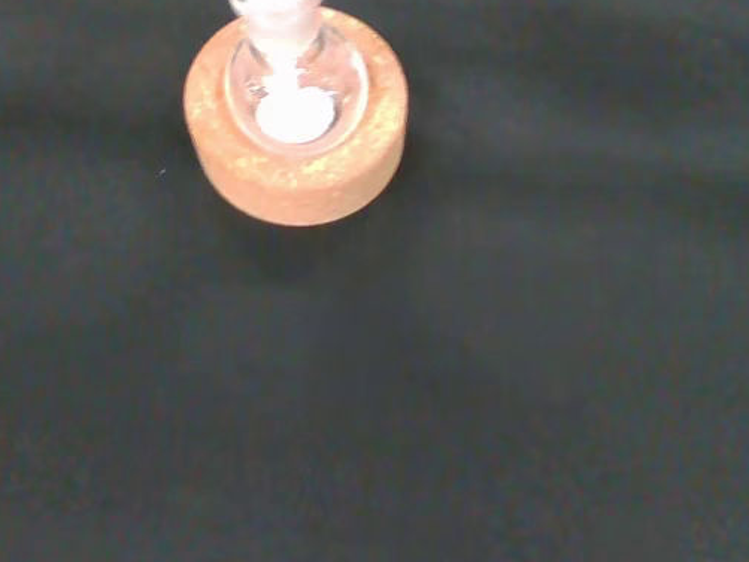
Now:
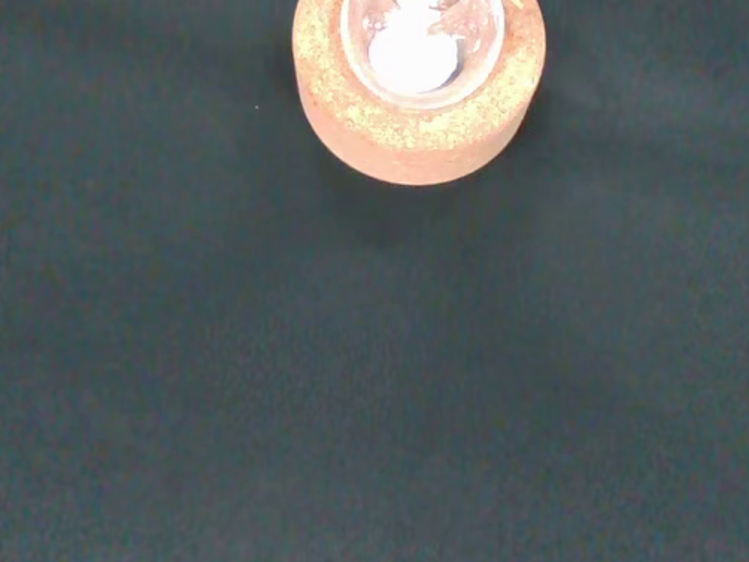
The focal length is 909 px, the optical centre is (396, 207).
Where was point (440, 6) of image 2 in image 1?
[302, 64]
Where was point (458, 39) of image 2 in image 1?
[332, 95]
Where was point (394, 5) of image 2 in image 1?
[268, 69]
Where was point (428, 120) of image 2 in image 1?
[309, 163]
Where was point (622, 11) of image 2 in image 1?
[479, 64]
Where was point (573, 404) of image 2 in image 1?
[461, 404]
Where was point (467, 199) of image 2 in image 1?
[355, 234]
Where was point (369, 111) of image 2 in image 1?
[256, 160]
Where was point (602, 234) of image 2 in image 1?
[475, 254]
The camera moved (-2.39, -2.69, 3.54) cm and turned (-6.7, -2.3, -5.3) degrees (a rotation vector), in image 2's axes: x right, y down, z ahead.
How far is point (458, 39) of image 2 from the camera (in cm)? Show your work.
Same point in image 1: (332, 95)
Lens distortion: small
Without the rotation = (332, 95) rotated by (6.7, 2.3, 5.3) degrees = (383, -18)
Parallax in x = 383 - 458 = -75 px
Pixels from centre = 383 - 396 = -13 px
Depth = (focal length × move right - pixels from centre × move ahead) / parallax = (909 × (-2.39) - (-13) × 3.54) / (-75) = (-2172.51 - (-46.02)) / (-75) = -2126.49 / (-75) = 28.4 cm
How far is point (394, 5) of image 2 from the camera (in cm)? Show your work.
Same point in image 1: (268, 69)
Lens distortion: small
Without the rotation = (268, 69) rotated by (6.7, 2.3, 5.3) degrees = (321, -51)
Parallax in x = 321 - 394 = -73 px
Pixels from centre = 321 - 396 = -75 px
Depth = (focal length × move right - pixels from centre × move ahead) / parallax = (909 × (-2.39) - (-75) × 3.54) / (-73) = (-2172.51 - (-265.5)) / (-73) = -1907.01 / (-73) = 26.1 cm
